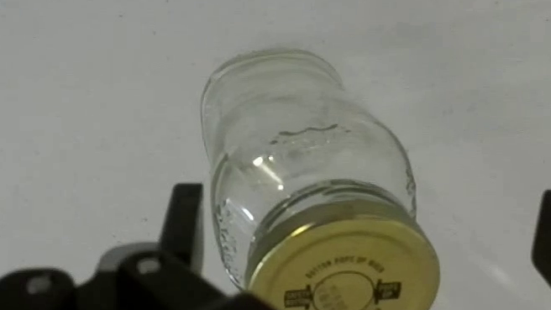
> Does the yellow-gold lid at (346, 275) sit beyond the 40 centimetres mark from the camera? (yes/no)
No.
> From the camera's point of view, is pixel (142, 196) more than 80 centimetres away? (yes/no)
No.
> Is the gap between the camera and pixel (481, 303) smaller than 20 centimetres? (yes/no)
No.
